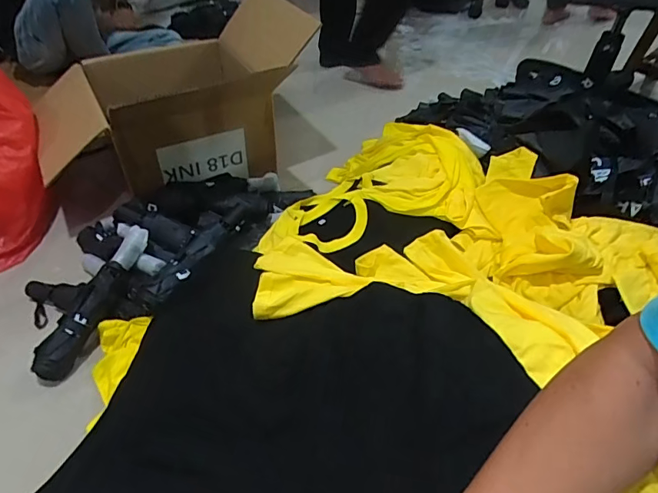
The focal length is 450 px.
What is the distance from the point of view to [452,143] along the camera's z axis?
987 mm

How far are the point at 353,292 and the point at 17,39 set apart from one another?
130.7 cm

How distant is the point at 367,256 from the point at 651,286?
0.490 m

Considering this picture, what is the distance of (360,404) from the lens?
1.640 feet

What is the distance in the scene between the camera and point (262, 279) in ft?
2.264

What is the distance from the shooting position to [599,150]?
0.970m

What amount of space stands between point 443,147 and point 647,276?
1.480ft

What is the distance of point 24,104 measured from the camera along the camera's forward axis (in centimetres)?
96.9

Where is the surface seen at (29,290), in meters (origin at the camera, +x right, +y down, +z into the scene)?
(-0.583, 0.086, 0.870)

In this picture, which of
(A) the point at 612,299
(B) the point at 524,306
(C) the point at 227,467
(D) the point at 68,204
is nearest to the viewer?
(B) the point at 524,306

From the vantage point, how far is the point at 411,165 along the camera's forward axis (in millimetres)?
952

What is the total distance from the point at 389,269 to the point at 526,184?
31.6 centimetres

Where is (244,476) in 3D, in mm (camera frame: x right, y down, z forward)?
(-105, 287, 556)

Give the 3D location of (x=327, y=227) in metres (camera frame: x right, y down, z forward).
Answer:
(-0.004, -0.036, 0.846)

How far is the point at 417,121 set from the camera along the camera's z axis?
1113mm

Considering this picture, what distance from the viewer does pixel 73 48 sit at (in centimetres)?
127.6

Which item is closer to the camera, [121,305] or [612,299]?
[612,299]

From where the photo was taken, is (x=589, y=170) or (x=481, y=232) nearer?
(x=481, y=232)

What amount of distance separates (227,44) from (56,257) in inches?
25.24

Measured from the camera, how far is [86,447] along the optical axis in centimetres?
68.1

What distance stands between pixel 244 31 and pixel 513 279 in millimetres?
781

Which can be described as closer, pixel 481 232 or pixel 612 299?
pixel 612 299

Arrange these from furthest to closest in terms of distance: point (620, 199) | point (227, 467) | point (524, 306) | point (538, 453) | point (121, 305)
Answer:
1. point (620, 199)
2. point (121, 305)
3. point (227, 467)
4. point (524, 306)
5. point (538, 453)
